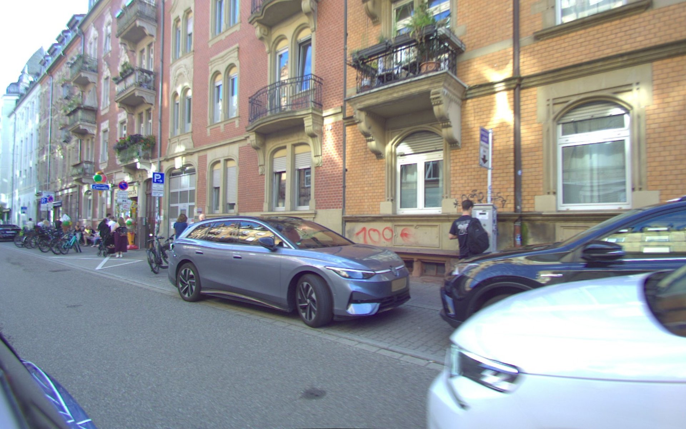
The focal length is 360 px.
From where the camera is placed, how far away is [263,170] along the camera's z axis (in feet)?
39.6

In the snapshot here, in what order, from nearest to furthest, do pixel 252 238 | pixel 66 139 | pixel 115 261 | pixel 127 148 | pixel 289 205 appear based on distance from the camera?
pixel 252 238
pixel 289 205
pixel 115 261
pixel 127 148
pixel 66 139

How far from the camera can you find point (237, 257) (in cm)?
569

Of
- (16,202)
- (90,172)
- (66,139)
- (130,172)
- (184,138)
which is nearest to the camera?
(184,138)

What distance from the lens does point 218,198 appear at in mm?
15073

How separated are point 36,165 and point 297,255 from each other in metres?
44.9

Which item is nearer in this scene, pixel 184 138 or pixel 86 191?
pixel 184 138

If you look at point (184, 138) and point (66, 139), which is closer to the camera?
point (184, 138)

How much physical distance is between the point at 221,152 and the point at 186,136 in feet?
9.83

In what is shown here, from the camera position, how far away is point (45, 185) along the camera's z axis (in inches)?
1318

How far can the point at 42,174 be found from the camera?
34557 millimetres

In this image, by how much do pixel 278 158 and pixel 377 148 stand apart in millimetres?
4413

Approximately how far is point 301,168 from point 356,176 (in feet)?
7.75

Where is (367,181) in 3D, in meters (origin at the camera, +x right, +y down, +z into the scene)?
(0.79, -0.82, 9.28)

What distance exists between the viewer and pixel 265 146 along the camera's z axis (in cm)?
1205

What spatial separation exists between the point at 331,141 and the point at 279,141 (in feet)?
7.48

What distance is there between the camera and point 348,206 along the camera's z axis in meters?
9.69

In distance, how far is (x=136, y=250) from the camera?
1887 cm

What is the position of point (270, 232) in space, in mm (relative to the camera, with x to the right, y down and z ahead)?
(-1057, 291, 5588)

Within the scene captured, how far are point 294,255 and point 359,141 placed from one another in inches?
207

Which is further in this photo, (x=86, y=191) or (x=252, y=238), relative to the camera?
(x=86, y=191)

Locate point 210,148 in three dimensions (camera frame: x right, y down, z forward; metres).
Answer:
(-5.16, -2.56, 14.49)

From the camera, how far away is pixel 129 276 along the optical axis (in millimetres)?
9937
